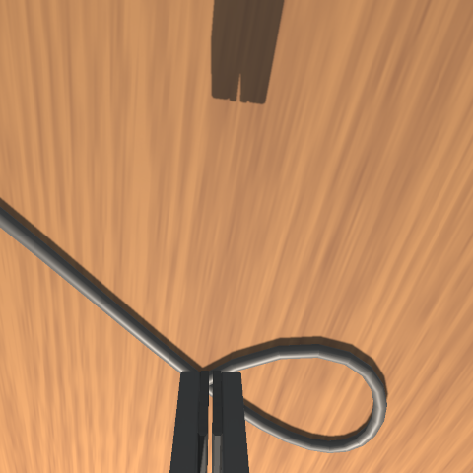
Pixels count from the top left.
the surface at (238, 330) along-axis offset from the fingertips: 8.2 centimetres
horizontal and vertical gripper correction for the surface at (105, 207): 4.3 centimetres to the left, 3.2 centimetres up
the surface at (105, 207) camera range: 17.8 centimetres
